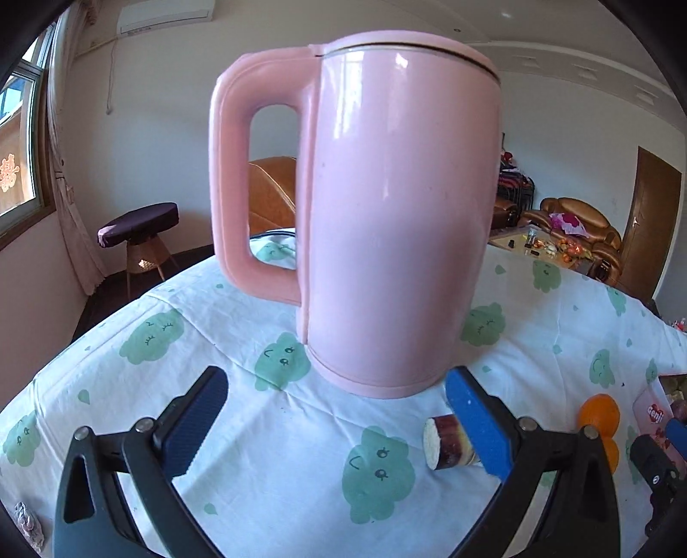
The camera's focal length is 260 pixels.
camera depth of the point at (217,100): 4.0 in
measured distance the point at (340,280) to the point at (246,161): 3.6 in
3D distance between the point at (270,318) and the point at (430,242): 6.7 in
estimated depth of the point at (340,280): 6.0 in
